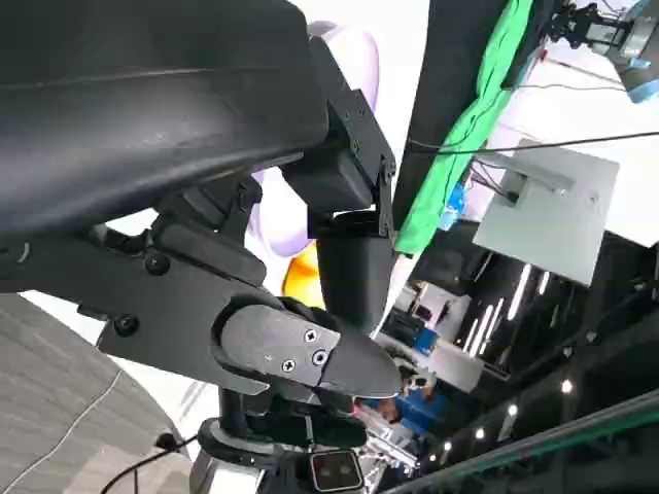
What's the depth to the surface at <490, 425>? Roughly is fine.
roughly 4.5 m

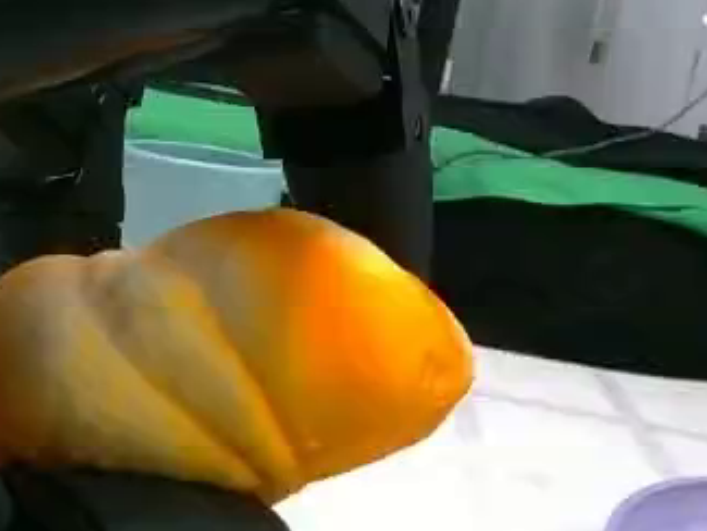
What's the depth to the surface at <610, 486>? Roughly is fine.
roughly 0.4 m

